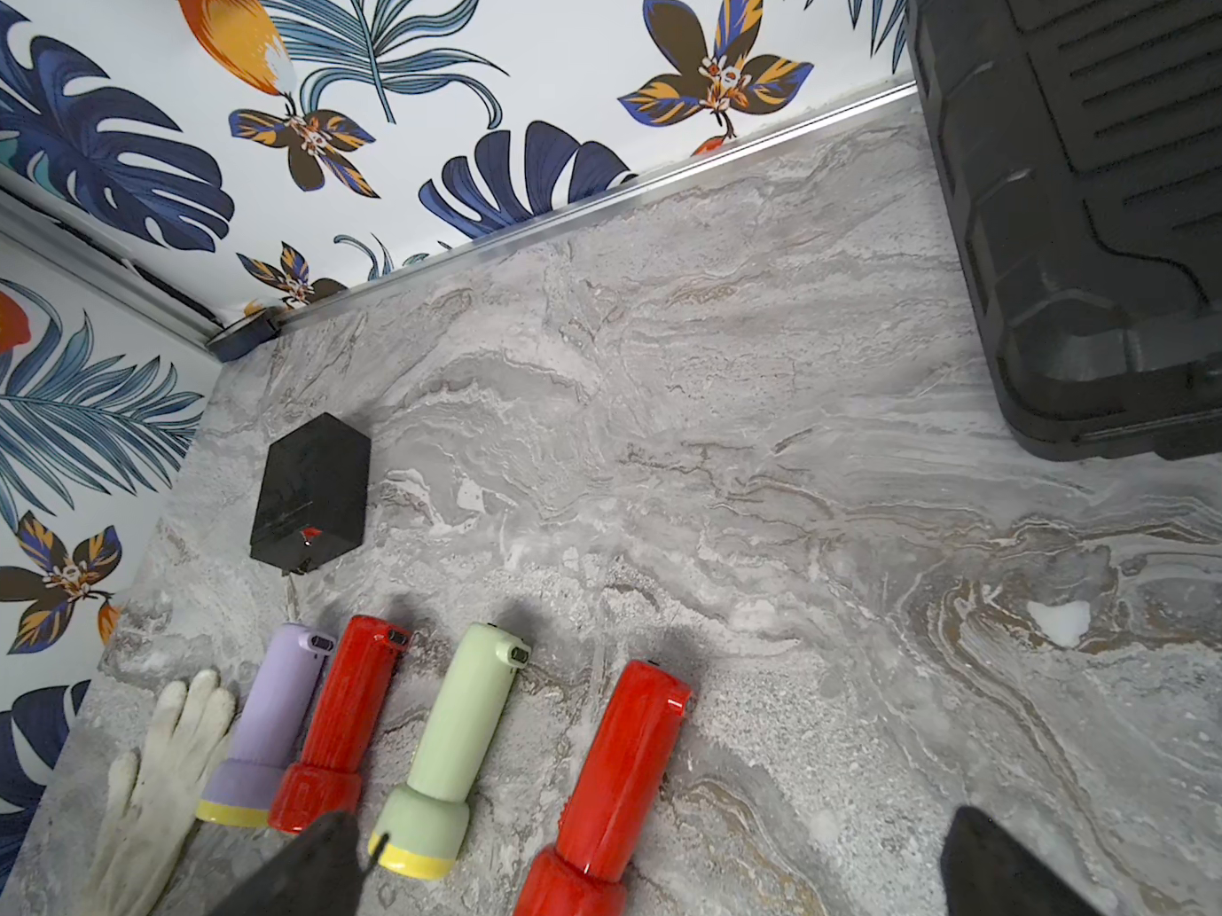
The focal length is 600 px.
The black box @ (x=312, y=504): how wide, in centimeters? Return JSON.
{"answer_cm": 8.1}
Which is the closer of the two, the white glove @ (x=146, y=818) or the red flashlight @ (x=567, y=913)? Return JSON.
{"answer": "red flashlight"}
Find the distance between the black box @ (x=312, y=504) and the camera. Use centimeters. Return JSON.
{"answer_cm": 44.2}
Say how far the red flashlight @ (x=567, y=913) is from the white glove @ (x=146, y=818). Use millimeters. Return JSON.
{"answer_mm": 414}
